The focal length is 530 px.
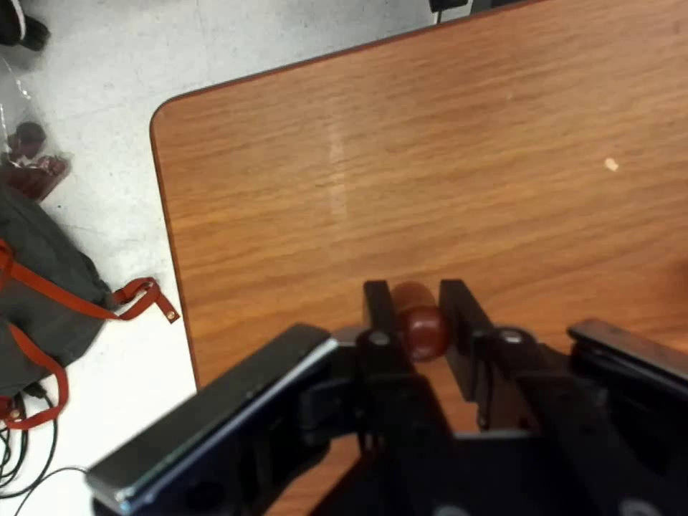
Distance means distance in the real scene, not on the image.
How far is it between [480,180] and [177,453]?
173mm

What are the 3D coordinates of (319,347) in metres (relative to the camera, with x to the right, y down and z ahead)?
(-0.006, 0.020, 0.120)

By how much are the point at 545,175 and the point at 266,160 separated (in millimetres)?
120

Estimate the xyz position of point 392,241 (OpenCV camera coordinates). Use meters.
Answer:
(0.021, -0.007, 0.228)

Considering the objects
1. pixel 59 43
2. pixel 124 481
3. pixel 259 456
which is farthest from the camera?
pixel 59 43

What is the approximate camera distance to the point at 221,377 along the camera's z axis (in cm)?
10.8

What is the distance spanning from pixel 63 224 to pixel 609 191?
43.50 inches

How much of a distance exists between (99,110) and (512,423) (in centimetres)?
114.6

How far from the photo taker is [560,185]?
0.218 meters

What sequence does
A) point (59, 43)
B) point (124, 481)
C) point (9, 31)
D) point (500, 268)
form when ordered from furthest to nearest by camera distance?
point (59, 43) > point (9, 31) > point (500, 268) > point (124, 481)

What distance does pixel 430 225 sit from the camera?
225 mm

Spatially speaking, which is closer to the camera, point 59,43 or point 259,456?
point 259,456

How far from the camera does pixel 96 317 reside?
40.49 inches

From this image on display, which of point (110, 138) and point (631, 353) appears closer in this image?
point (631, 353)

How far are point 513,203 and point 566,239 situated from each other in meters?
0.026

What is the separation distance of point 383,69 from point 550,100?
2.80 inches

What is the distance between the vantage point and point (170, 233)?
24.1cm

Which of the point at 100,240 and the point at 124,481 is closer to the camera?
the point at 124,481

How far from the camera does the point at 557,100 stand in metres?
0.219

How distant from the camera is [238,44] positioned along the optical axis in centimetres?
103.8

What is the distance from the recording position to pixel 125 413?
107.7 cm

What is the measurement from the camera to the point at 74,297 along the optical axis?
99.9 cm

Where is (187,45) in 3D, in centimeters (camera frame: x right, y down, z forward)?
(-31.4, -42.6, 104.8)
